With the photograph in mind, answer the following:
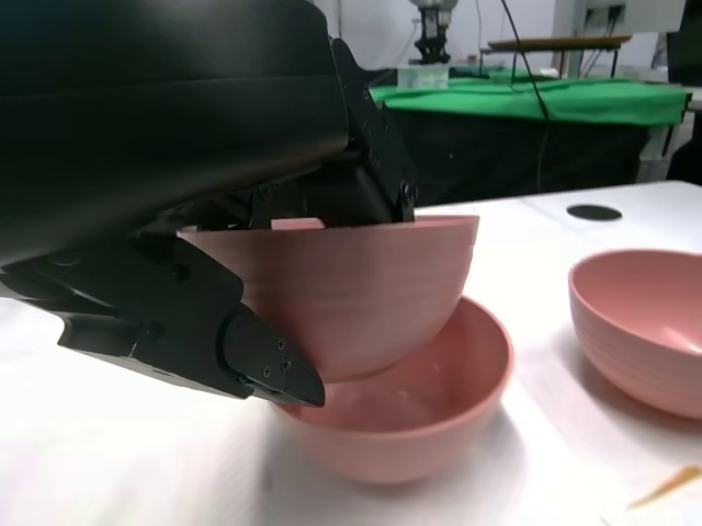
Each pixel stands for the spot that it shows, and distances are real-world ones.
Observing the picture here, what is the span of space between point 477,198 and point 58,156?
885mm

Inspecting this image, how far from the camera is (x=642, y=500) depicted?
0.189 meters

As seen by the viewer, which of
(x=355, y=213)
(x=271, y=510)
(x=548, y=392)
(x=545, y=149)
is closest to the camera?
(x=355, y=213)

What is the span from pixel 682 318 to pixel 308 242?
0.897 ft

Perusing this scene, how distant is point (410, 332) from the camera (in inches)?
5.54

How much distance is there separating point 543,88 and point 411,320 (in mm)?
965

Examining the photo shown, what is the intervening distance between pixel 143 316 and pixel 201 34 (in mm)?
50

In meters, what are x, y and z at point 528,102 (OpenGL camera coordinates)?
(0.327, 0.307, -0.826)

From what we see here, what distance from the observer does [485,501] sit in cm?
19.0

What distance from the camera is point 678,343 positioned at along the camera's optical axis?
0.272m

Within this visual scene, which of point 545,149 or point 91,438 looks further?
point 545,149

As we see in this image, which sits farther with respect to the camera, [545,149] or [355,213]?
[545,149]

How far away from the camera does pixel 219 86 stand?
0.064 metres

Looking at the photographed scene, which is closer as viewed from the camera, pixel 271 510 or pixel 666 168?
pixel 271 510

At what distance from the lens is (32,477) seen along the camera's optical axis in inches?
8.03

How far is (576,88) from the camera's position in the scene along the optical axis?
92.5 centimetres

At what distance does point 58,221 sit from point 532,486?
0.697 feet

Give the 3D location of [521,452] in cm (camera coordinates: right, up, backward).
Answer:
(8.1, -9.4, -21.3)

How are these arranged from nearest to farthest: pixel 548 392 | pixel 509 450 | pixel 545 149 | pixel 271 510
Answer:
1. pixel 271 510
2. pixel 509 450
3. pixel 548 392
4. pixel 545 149

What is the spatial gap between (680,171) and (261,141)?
1308mm

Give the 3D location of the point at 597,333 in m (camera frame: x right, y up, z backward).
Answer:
(0.123, -0.036, -0.220)

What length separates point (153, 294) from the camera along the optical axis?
0.083m

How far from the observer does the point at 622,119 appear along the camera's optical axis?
0.863 metres
